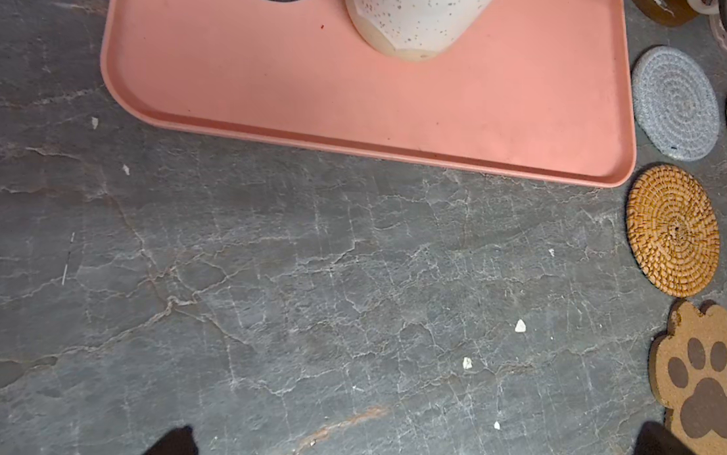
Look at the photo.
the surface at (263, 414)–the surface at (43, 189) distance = 16.1 centimetres
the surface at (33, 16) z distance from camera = 26.0 centimetres
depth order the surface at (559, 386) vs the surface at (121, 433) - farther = The surface at (559, 386)
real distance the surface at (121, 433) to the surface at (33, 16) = 21.4 centimetres
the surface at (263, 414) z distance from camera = 26.5 centimetres
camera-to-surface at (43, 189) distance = 25.2 centimetres
